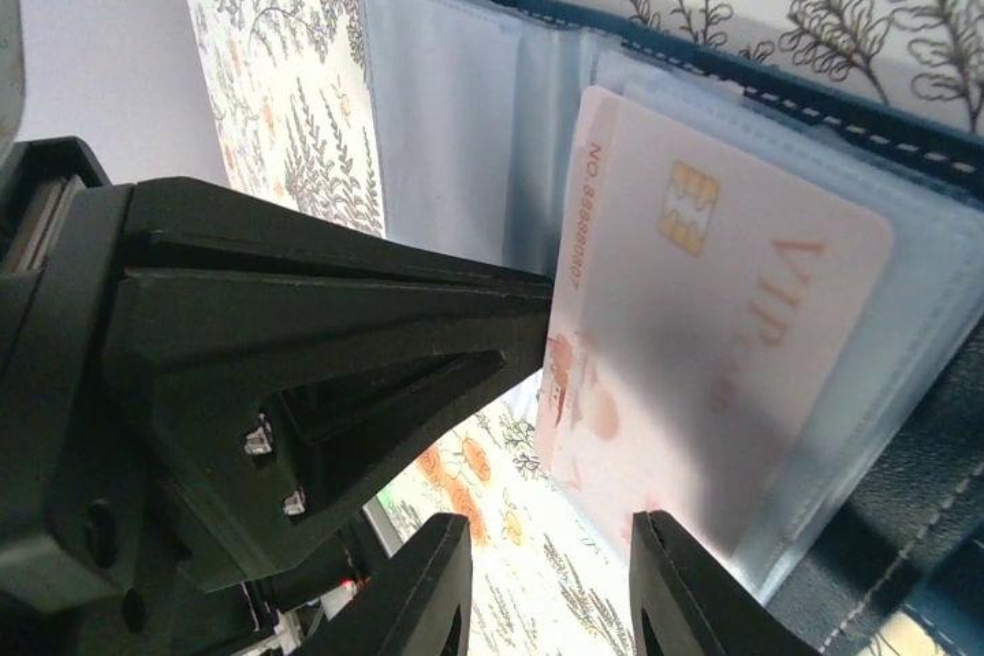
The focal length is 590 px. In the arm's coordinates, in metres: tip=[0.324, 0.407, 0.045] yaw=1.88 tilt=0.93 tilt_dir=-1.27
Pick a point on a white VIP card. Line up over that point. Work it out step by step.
White VIP card: pixel (715, 290)
Where the gripper would land: (652, 490)
Gap right in the image: about 0.009 m
Gap up in the image: about 0.041 m
Image right, in the arm's axes = (cos(yaw), sin(yaw)) = (cos(1.88), sin(1.88)) = (-0.304, 0.953)
Image up, in the arm's axes = (-sin(yaw), cos(yaw)) = (-0.953, -0.304)
Move = gap right * image right + gap up * image up = 0.009 * (-0.304, 0.953) + 0.041 * (-0.953, -0.304) = (-0.042, -0.004) m
Target = tip + move = (0.324, 0.407) + (-0.042, -0.004) = (0.282, 0.403) m
Length of the move = sqrt((-0.042)^2 + (-0.004)^2) = 0.042 m
Lined up already (within 0.02 m)? 0.042 >= 0.02, so no
